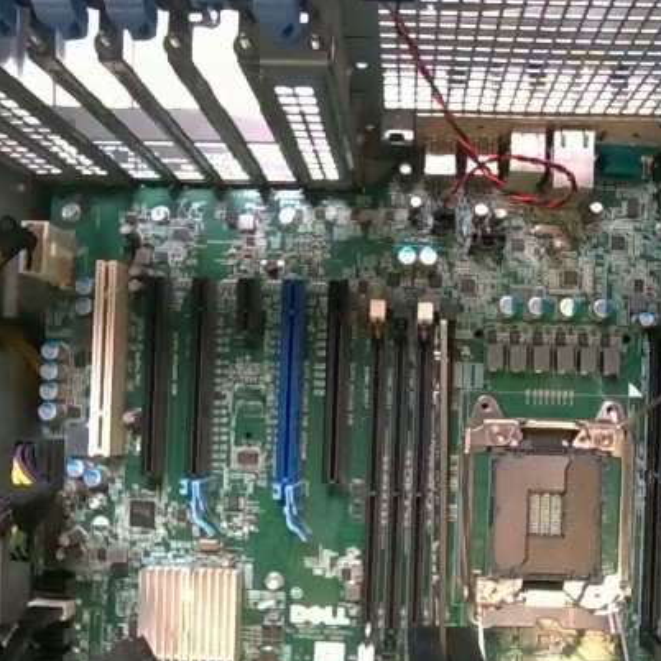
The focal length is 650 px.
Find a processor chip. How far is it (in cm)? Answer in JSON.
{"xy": [546, 505], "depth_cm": 29.1}
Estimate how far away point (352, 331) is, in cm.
29.4
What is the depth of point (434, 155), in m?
0.279
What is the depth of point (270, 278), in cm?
29.6
